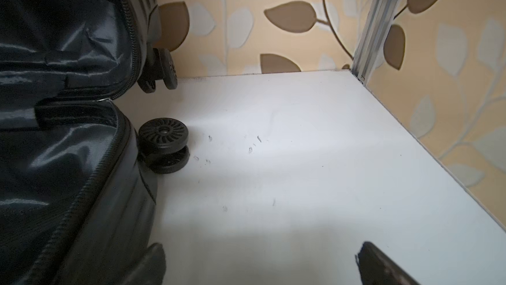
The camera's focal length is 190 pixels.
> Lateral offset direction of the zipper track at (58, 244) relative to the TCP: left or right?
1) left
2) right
1
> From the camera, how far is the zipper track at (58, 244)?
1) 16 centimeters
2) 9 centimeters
2
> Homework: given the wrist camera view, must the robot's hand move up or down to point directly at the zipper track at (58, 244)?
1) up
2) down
1
